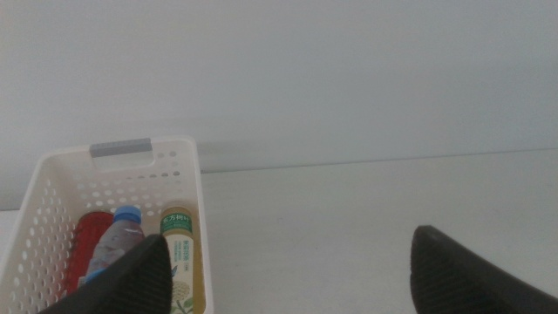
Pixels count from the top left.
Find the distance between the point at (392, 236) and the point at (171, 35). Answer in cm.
41.4 cm
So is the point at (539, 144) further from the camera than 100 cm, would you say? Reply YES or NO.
NO
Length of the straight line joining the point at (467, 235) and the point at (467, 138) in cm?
20.0 cm
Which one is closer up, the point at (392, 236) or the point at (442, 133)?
the point at (392, 236)
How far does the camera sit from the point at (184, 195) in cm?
55.9 cm
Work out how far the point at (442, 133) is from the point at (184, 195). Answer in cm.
44.4 cm
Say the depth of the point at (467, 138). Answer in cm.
69.9 cm
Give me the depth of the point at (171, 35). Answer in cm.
51.7 cm
